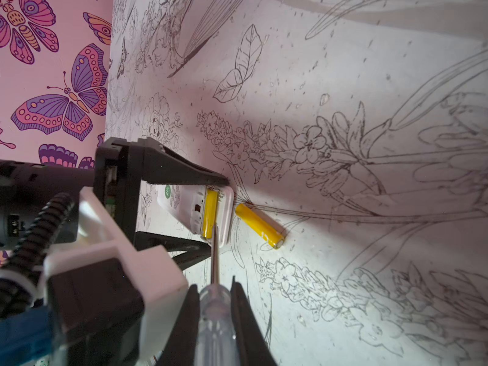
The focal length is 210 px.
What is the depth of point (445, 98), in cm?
8.7
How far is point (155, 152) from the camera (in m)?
0.137
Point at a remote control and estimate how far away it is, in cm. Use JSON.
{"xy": [180, 209], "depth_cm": 23.4}
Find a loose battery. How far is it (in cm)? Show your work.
Position in the image: (259, 226)
Opposite edges: (237, 206), (281, 245)
Size in pixels = √((281 − 237)² + (245 − 206)²) = 59 px
Actual size ≈ 4.4 cm
Distance = focal length × actual size / size in pixels = 210 × 4.4 / 59 = 15.7 cm
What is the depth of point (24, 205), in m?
0.126
